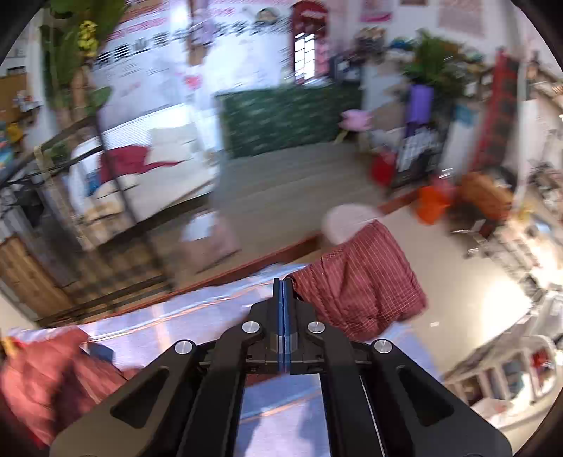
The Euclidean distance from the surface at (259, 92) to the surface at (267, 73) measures 0.5 m.
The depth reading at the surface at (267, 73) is 2.2 m.
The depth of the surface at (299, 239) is 1.4 m.
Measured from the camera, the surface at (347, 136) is 2.7 m away.
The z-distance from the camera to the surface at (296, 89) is 2.1 m.
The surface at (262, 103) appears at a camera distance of 2.1 m.
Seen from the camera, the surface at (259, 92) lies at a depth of 2.0 m.
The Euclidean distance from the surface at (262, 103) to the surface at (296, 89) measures 0.4 m.
